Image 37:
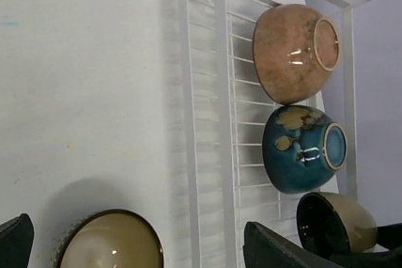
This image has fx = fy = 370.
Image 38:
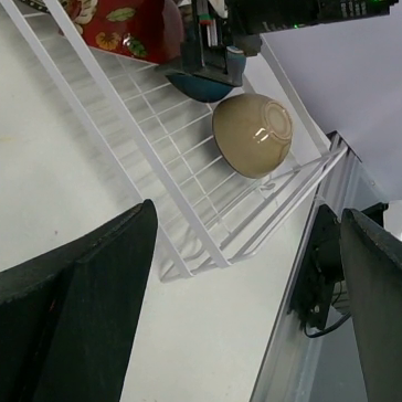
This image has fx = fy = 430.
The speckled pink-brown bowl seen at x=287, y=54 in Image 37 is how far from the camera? 44.2cm
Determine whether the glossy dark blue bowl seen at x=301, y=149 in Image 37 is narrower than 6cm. No
